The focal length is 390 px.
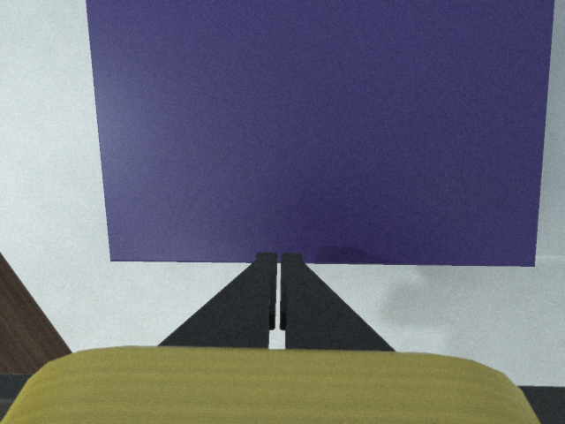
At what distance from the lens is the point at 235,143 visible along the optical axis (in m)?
0.133

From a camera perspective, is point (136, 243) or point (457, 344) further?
point (457, 344)

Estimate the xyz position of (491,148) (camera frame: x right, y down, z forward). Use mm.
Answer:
(65, -20, 123)

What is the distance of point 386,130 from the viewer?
0.126 meters

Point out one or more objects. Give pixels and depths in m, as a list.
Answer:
- box (322, 129): 0.128 m

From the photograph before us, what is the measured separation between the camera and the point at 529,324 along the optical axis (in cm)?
16.2

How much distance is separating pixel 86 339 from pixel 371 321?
0.136 meters

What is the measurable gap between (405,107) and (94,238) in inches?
5.73

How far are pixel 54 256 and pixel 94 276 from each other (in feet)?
0.072

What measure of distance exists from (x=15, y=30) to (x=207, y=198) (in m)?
0.122

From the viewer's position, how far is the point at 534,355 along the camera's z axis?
6.43 inches

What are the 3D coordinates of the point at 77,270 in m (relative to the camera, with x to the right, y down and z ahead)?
(-0.097, 0.028, 0.186)

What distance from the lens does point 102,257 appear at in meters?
0.183

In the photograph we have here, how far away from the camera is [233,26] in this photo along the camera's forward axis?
127mm

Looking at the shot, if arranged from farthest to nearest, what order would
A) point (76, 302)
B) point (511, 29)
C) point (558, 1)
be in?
point (76, 302) → point (558, 1) → point (511, 29)

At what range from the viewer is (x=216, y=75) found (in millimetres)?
130

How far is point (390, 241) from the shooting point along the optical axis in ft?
0.430

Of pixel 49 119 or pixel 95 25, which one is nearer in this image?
pixel 95 25
